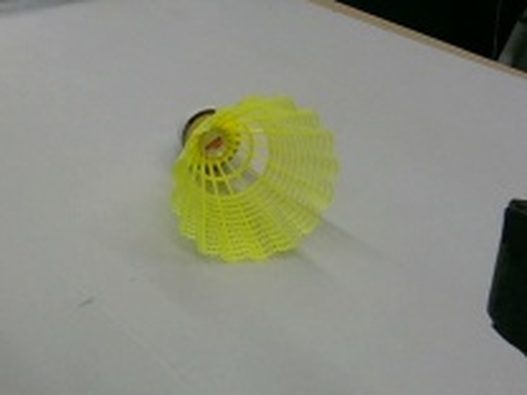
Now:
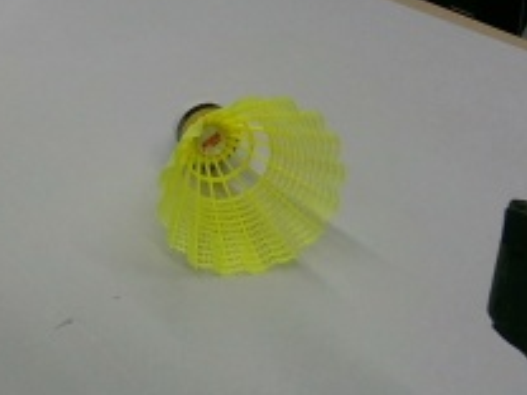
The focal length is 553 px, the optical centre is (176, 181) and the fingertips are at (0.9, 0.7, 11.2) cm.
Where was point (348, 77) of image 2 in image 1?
[337, 91]
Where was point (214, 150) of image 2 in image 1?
[216, 153]
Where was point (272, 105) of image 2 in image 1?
[271, 105]
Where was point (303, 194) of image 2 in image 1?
[300, 189]
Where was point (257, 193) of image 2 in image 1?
[257, 190]
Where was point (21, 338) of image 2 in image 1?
[43, 315]
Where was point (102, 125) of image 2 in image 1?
[110, 131]
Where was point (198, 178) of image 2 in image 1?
[203, 177]
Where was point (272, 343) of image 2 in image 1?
[276, 320]
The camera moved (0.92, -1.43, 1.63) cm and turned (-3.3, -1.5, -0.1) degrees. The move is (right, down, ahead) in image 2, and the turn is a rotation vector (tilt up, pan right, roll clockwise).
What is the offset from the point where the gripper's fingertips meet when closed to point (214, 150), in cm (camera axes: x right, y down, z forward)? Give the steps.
Match in image 1: (216, 153)
Lens distortion: small
With the camera's turn undone = (216, 153) rotated by (3.3, 1.5, 0.1) degrees = (231, 121)
Shift in y = 121 − 150 = -29 px
Pixels from centre = 121 − 181 = -60 px
Depth = (focal length × move down − pixels from centre × move ahead) / shift = (553 × (-1.43) − (-60) × 1.63) / (-29) = (-790.79 − (-97.8)) / (-29) = -692.99 / (-29) = 23.9 cm
Right of the camera = (x − centre x) × depth / focal length = (214 − 176) × 23.9 / 553 = 1.6 cm
Down from the camera = (y − centre y) × depth / focal length = (150 − 181) × 23.9 / 553 = -1.3 cm
From the fingertips = (right, down, depth) − fingertips = (1.6, -1.3, 23.9) − (0.9, 0.7, 11.2) = (0.7, -2.0, 12.7) cm
Would the fingertips close on that exact spot? no
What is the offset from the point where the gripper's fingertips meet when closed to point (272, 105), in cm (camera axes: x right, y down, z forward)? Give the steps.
Match in image 1: (271, 105)
Lens distortion: small
With the camera's turn undone = (271, 105) rotated by (3.3, 1.5, 0.1) degrees = (287, 72)
Shift in y = 72 − 105 = -33 px
Pixels from centre = 72 − 181 = -109 px
Depth = (focal length × move down − pixels from centre × move ahead) / shift = (553 × (-1.43) − (-109) × 1.63) / (-33) = (-790.79 − (-177.67)) / (-33) = -613.12 / (-33) = 18.6 cm
Right of the camera = (x − centre x) × depth / focal length = (272 − 176) × 18.6 / 553 = 3.2 cm
Down from the camera = (y − centre y) × depth / focal length = (105 − 181) × 18.6 / 553 = -2.6 cm
From the fingertips = (right, down, depth) − fingertips = (3.2, -2.6, 18.6) − (0.9, 0.7, 11.2) = (2.3, -3.3, 7.4) cm
Would the fingertips close on that exact spot? no
